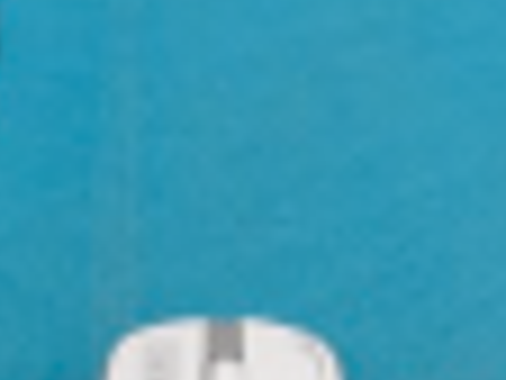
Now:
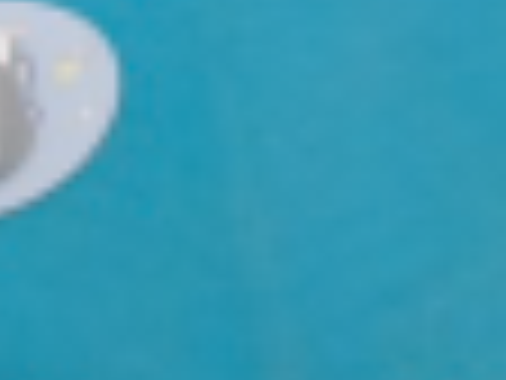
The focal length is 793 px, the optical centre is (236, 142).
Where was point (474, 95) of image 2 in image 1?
[493, 96]
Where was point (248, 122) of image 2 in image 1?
[151, 115]
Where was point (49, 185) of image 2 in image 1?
out of view
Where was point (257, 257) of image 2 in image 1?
[118, 314]
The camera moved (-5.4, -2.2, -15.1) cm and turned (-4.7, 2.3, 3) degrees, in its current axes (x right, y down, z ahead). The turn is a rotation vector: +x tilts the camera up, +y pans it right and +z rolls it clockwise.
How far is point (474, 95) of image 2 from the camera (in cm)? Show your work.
Match in image 1: (493, 96)
Lens distortion: too large to triangulate
Depth ≈ 47.8 cm
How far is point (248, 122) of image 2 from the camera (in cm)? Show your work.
Match in image 1: (151, 115)
Lens distortion: small
Without the rotation = (151, 115) rotated by (4.7, -2.3, -3) degrees = (115, 55)
Parallax in x = 115 - 248 = -133 px
Pixels from centre = 115 - 236 = -121 px
Depth = (focal length * move right - pixels from centre * move ahead) / parallax = (793 * (-5.4) - (-121) * (-15.1)) / (-133) = (-4282.2 - 1827.1) / (-133) = -6109.3 / (-133) = 45.9 cm
